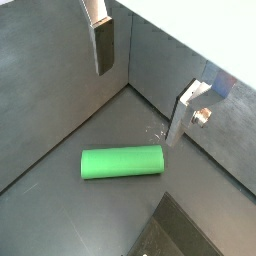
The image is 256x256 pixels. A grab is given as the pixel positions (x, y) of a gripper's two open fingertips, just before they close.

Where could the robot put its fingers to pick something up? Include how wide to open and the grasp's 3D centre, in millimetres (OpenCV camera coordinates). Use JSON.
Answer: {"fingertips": [[120, 192], [123, 141]], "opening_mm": 82, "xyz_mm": [-5, 52, 304]}

